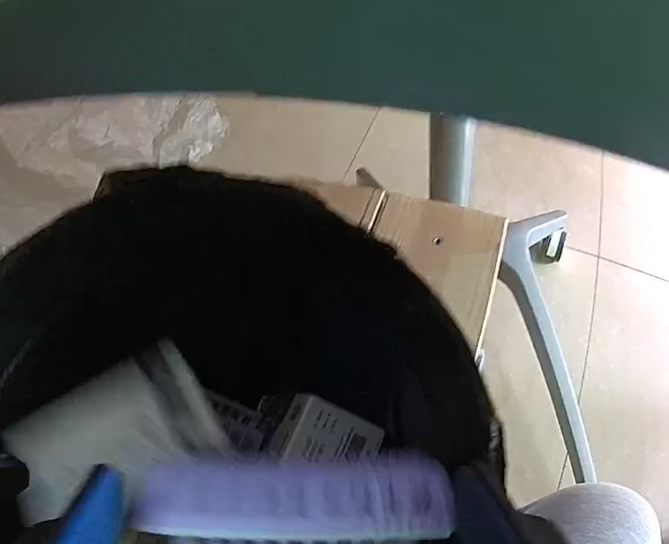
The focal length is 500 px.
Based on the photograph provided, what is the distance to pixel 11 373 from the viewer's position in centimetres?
20.1

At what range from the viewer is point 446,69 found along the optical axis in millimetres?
76

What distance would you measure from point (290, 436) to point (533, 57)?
0.201 m

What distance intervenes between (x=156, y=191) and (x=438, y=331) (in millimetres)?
126

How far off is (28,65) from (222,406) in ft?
0.676

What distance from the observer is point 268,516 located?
107 millimetres

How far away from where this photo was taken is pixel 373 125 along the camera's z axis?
1.218 meters

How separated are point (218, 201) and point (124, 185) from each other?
45mm

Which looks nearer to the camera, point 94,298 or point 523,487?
point 94,298

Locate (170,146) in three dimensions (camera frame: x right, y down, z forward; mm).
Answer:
(-197, -159, 577)

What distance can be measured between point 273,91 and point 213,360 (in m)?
0.199

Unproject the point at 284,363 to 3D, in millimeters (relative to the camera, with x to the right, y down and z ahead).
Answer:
(-26, 47, 254)

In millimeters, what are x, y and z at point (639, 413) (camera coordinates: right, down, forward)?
(570, 235, 768)

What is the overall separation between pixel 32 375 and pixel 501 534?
225 mm

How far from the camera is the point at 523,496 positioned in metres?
0.735

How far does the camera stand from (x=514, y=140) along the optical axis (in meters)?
1.149

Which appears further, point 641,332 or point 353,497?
point 641,332

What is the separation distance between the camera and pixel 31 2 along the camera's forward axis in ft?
0.278

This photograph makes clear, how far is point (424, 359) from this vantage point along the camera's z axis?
15.2 centimetres

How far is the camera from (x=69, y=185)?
1.588ft

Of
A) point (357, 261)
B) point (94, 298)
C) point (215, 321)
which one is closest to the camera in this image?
point (357, 261)

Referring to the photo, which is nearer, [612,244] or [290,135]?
[612,244]

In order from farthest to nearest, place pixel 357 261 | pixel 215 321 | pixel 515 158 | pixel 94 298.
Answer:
pixel 515 158 → pixel 215 321 → pixel 94 298 → pixel 357 261
